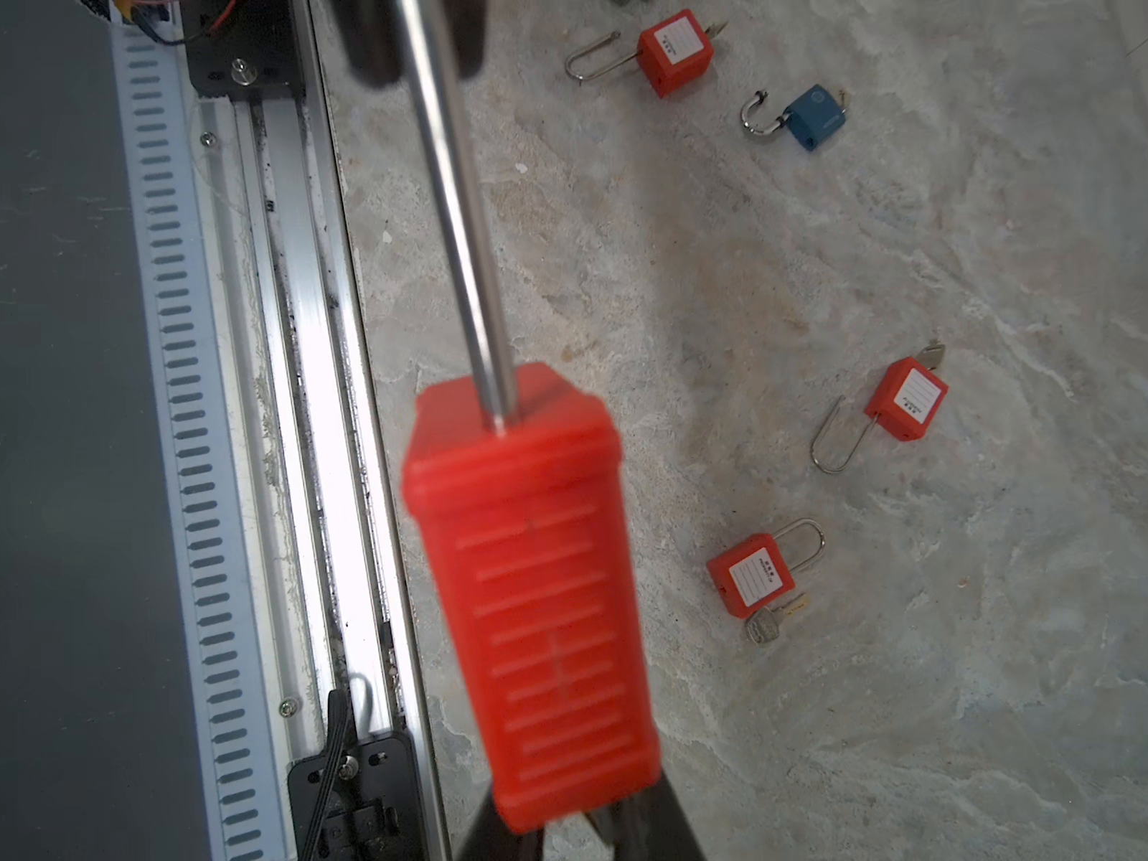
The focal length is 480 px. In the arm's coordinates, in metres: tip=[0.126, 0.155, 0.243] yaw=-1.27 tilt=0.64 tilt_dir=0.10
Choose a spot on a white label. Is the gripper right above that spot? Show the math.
White label: at (752, 578)
Spot straight below the gripper: (561, 741)
Gap right in the picture ≈ 0.163 m
Gap up in the picture ≈ 0.014 m
Picture right, in the arm's axes = (cos(yaw), sin(yaw)) = (cos(-1.27), sin(-1.27)) = (0.296, -0.955)
Picture up, in the arm's axes = (-sin(yaw), cos(yaw)) = (0.955, 0.296)
Move = gap right · picture right + gap up · picture up = 0.163 · (0.296, -0.955) + 0.014 · (0.955, 0.296) = (0.062, -0.152) m
Goal = tip + move = (0.126, 0.155) + (0.062, -0.152) = (0.188, 0.003) m
Length of the move = √(0.062² + (-0.152)²) = 0.164 m
Lined up (within 0.02 m)? 0.164 ≥ 0.02, so no
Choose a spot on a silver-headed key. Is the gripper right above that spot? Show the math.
Silver-headed key: at (766, 625)
Spot straight below the gripper: (561, 741)
Gap right in the picture ≈ 0.183 m
Gap up in the picture ≈ -0.018 m, after correcting for the viewing angle (in raw pixels, the point is above the landing spot)
Picture right, in the arm's axes = (cos(yaw), sin(yaw)) = (cos(-1.27), sin(-1.27)) = (0.296, -0.955)
Picture up, in the arm's axes = (-sin(yaw), cos(yaw)) = (0.955, 0.296)
Move = gap right · picture right + gap up · picture up = 0.183 · (0.296, -0.955) + (-0.018) · (0.955, 0.296) = (0.037, -0.180) m
Goal = tip + move = (0.126, 0.155) + (0.037, -0.180) = (0.163, -0.025) m
Length of the move = √(0.037² + (-0.180)²) = 0.184 m
Lined up (within 0.02 m)? 0.184 ≥ 0.02, so no
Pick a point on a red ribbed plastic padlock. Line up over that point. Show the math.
Red ribbed plastic padlock: at (537, 619)
Spot straight below the gripper: (561, 741)
Gap right in the picture ≈ -0.008 m
Gap up in the picture ≈ 0.027 m
Picture right, in the arm's axes = (cos(yaw), sin(yaw)) = (cos(-1.27), sin(-1.27)) = (0.296, -0.955)
Picture up, in the arm's axes = (-sin(yaw), cos(yaw)) = (0.955, 0.296)
Move = gap right · picture right + gap up · picture up = -0.008 · (0.296, -0.955) + 0.027 · (0.955, 0.296) = (0.023, 0.016) m
Goal = tip + move = (0.126, 0.155) + (0.023, 0.016) = (0.149, 0.171) m
Length of the move = √(0.023² + 0.016²) = 0.028 m
Lined up before the move (within 0.02 m)? 0.028 ≥ 0.02, so no
